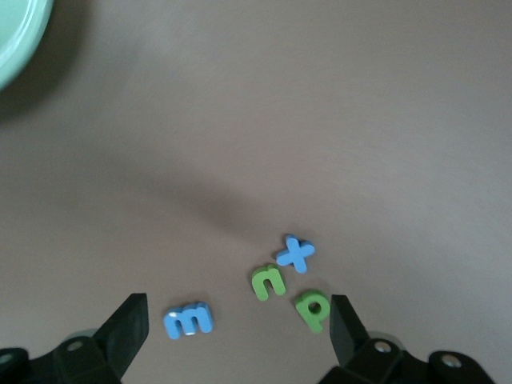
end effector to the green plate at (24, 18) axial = 1.1 inches
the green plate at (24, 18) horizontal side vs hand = left
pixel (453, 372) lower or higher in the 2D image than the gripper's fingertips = lower
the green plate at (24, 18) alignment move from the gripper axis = left by 4.9 inches / up by 6.4 inches
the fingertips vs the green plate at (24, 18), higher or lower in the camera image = lower
